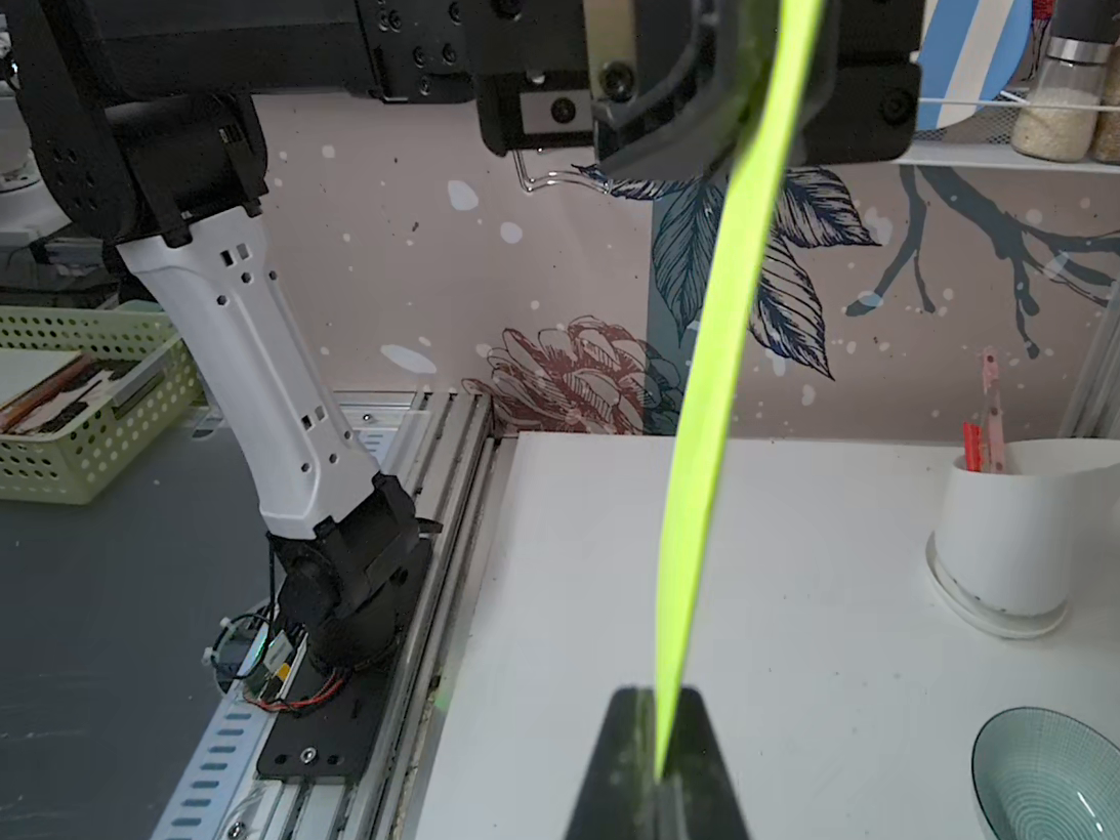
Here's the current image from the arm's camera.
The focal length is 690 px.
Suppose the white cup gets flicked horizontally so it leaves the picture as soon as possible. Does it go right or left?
right
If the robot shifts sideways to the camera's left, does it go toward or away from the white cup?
away from
